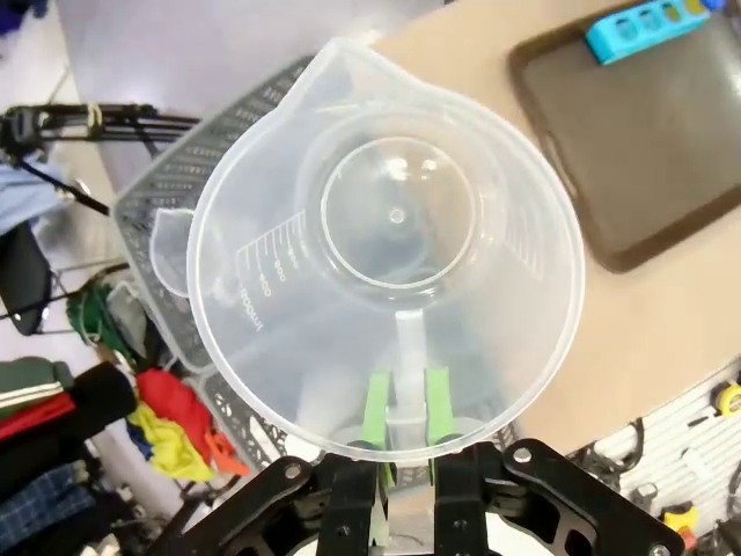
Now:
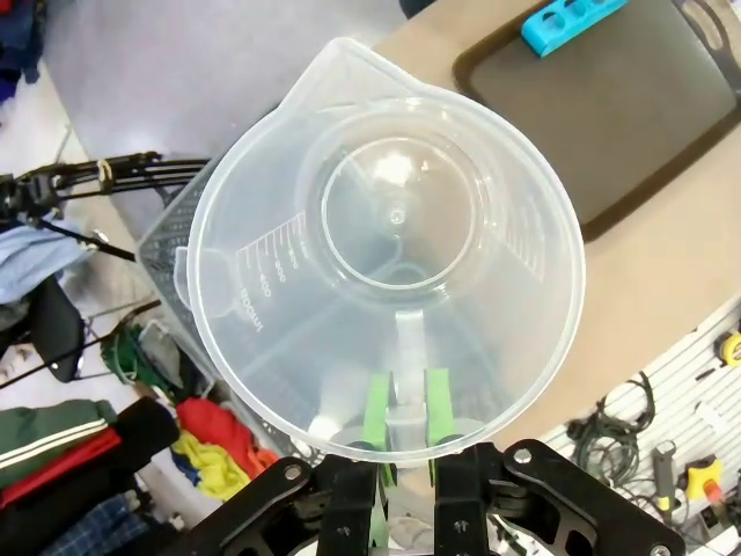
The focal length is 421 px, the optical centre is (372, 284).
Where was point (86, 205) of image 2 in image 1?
[71, 151]
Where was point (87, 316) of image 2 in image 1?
[56, 269]
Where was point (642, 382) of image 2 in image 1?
[635, 422]
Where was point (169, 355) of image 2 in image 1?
[136, 320]
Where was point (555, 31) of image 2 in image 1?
[624, 41]
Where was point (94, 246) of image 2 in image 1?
[71, 195]
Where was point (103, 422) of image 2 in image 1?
[58, 385]
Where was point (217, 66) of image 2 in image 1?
[229, 26]
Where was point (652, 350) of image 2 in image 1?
[661, 394]
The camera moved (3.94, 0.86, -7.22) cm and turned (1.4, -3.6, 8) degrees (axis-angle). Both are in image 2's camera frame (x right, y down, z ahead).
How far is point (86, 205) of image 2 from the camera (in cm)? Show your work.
In image 1: (71, 151)
Lens distortion: too large to triangulate
Depth by eye ≈ 171.0 cm
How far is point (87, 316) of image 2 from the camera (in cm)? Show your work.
In image 1: (56, 269)
Lens distortion: too large to triangulate
Depth by eye ≈ 185.1 cm
